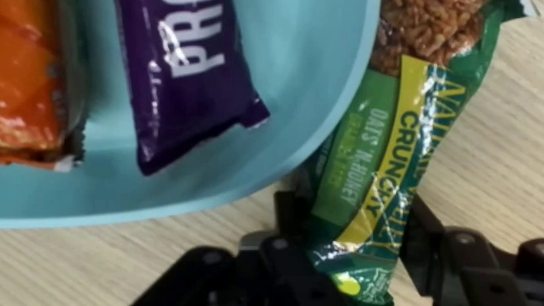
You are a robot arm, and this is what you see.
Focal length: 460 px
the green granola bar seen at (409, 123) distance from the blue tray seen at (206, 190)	6.5 cm
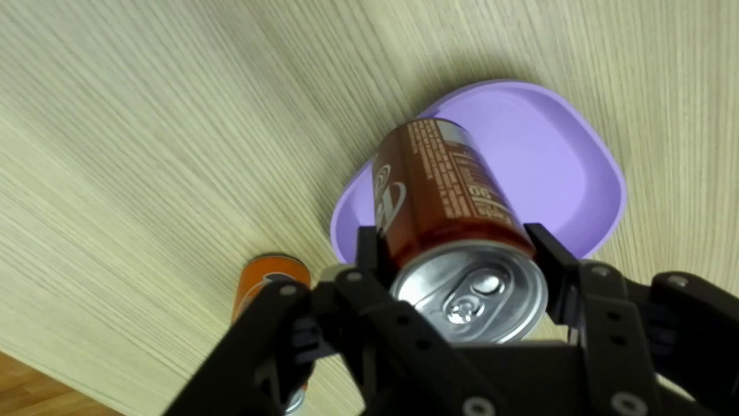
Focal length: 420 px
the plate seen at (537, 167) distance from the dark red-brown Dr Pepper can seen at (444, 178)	17.2 cm
